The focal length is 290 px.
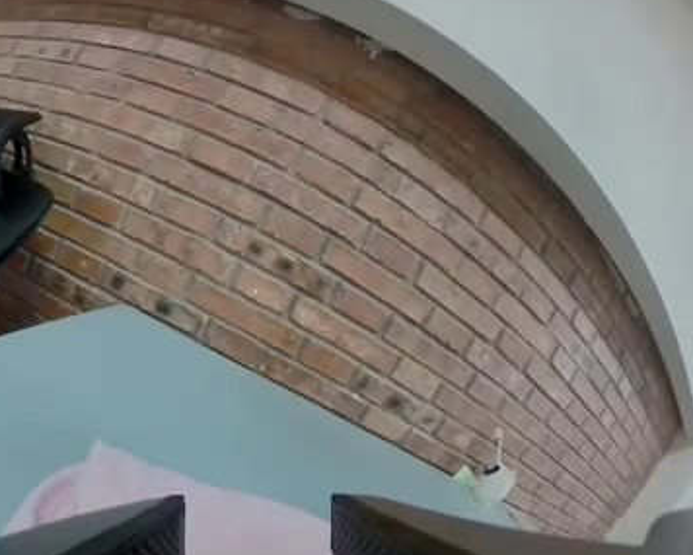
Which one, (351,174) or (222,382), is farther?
(351,174)

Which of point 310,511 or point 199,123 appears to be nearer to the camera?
point 310,511

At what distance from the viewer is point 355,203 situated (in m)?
0.56

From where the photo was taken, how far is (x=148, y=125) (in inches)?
18.50

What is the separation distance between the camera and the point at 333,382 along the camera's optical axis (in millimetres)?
555

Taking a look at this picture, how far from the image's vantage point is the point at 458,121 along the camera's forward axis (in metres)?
0.61

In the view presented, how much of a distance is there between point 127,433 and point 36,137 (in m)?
0.68

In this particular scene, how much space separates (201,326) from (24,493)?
0.43 metres

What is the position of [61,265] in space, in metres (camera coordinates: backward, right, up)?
(-0.419, -0.550, 0.062)

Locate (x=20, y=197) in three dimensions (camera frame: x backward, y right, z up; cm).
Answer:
(-28.0, -46.4, 16.4)

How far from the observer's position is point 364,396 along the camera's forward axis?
1.875 ft

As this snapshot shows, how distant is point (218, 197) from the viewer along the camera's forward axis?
502mm

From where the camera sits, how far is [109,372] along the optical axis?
0.24 metres

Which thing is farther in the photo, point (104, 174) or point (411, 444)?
point (411, 444)

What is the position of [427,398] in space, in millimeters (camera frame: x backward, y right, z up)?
(-606, 182, -246)

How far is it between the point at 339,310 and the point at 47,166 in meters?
0.67

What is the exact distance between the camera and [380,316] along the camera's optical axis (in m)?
0.58

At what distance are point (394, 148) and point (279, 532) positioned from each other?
24.20 inches

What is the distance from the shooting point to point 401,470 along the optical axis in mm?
449

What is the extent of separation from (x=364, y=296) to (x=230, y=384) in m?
0.29

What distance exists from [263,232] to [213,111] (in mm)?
251
